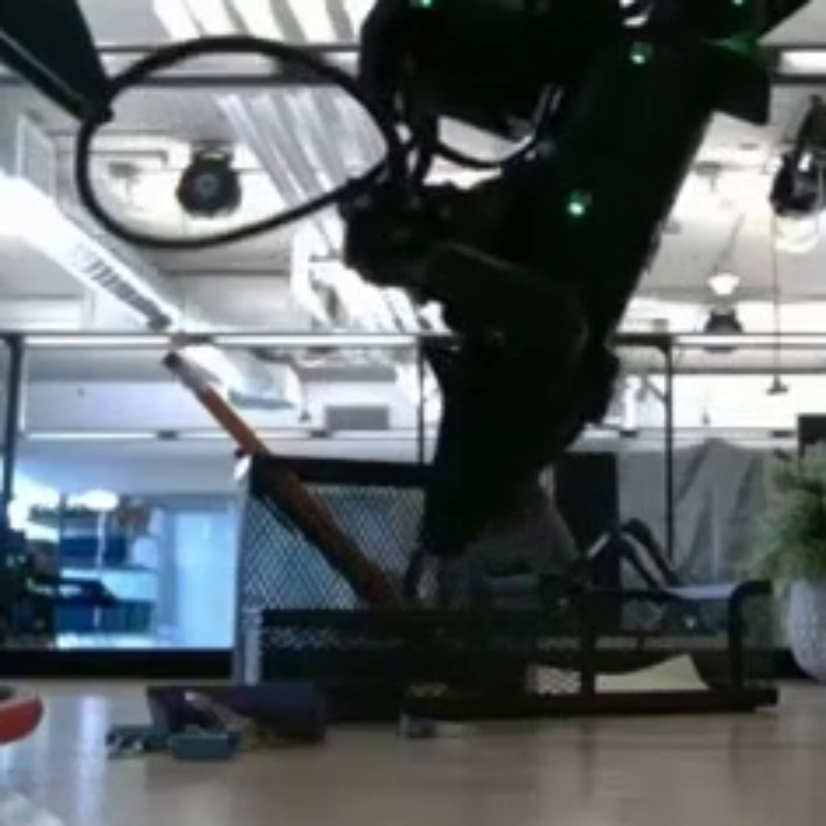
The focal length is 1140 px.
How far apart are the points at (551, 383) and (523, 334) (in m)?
0.052
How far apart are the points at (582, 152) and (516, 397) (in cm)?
9.2
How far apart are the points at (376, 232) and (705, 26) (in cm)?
15.4
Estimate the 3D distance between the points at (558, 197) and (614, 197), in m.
0.020
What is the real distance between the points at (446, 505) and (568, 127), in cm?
14.6
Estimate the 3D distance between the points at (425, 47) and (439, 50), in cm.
0.6
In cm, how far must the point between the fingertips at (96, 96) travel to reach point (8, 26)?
3.9
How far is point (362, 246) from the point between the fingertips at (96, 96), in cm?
10.8
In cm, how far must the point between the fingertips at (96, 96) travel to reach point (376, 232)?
11.1
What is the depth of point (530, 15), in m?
0.424
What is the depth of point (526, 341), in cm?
34.9
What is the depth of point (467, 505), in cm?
42.4
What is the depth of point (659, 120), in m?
0.417
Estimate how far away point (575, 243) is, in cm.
41.4
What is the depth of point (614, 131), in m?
0.414
